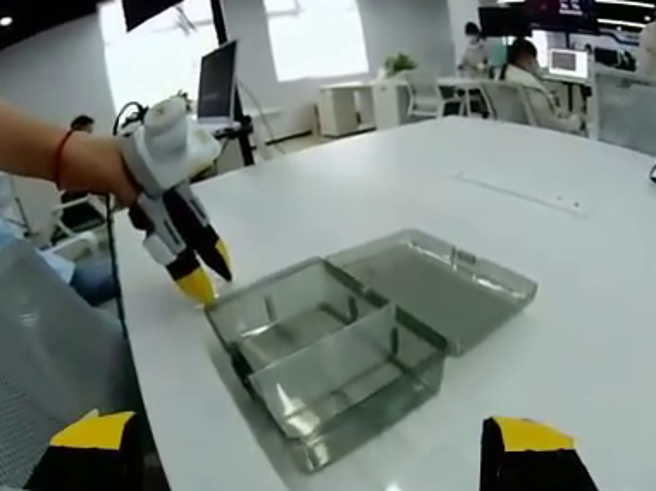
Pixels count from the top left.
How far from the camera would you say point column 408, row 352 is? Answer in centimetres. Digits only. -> 25.0
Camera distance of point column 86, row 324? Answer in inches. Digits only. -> 11.4
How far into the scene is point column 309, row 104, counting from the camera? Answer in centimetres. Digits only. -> 524.7
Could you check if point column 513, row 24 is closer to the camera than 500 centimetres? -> yes
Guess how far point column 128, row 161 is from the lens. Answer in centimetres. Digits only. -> 28.8
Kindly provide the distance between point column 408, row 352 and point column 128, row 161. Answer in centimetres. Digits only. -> 28.6
